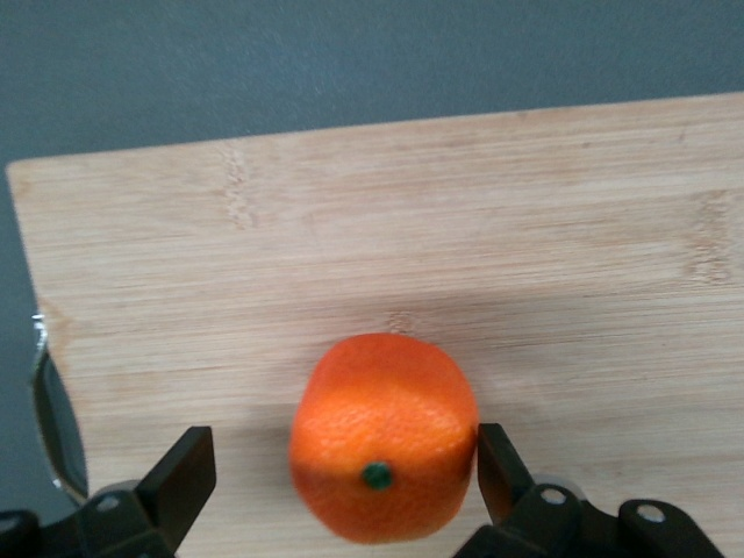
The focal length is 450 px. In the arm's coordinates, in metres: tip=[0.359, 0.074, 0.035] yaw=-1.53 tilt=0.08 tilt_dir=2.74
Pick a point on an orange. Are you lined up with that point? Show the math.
Orange: pixel (384, 436)
Going straight down, the gripper lands at: (347, 454)
Gap right in the picture ≈ 0.015 m
Gap up in the picture ≈ 0.020 m
Picture right, in the arm's axes = (cos(yaw), sin(yaw)) = (cos(-1.53), sin(-1.53)) = (0.041, -0.999)
Picture up, in the arm's axes = (-sin(yaw), cos(yaw)) = (0.999, 0.041)
Move = gap right × picture right + gap up × picture up = 0.015 × (0.041, -0.999) + 0.020 × (0.999, 0.041) = (0.021, -0.014) m
New position = tip + move = (0.359, 0.074) + (0.021, -0.014) = (0.380, 0.060) m
Length of the move = √(0.021² + (-0.014)²) = 0.025 m
Lined up (within 0.02 m)? 0.025 ≥ 0.02, so no
